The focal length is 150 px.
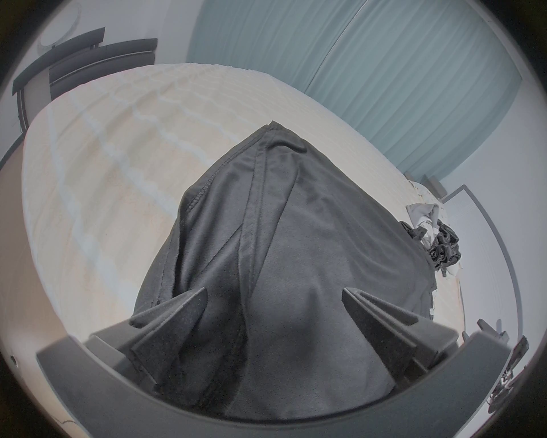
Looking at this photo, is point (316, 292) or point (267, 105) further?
point (267, 105)

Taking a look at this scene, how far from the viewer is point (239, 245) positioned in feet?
0.409

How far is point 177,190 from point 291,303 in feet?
0.488

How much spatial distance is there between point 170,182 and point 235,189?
6.9 cm

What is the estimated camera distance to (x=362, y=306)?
0.067 meters

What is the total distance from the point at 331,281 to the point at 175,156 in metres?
0.225

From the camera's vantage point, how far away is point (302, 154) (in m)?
0.258

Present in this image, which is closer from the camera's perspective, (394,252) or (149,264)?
(149,264)

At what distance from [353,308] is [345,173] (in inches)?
12.63

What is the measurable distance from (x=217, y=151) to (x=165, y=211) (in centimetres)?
10.8

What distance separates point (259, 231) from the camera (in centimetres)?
14.0

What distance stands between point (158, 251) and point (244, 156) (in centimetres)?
15.3

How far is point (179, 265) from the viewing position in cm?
9.6

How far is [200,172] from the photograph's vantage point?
0.153 metres

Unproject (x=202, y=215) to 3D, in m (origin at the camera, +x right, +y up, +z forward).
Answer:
(-0.061, 0.003, 0.123)

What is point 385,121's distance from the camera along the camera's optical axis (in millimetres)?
1003

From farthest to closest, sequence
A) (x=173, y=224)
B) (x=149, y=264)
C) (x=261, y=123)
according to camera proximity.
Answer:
(x=261, y=123)
(x=173, y=224)
(x=149, y=264)

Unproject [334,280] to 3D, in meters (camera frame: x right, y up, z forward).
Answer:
(0.066, -0.066, 0.144)

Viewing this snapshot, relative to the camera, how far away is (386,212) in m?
0.299

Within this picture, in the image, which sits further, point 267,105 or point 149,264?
point 267,105

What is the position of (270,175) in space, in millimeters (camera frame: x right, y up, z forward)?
(-3, 56, 187)

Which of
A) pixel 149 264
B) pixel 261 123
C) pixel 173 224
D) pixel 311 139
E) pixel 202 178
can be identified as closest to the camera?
pixel 149 264

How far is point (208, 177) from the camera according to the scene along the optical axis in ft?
0.497
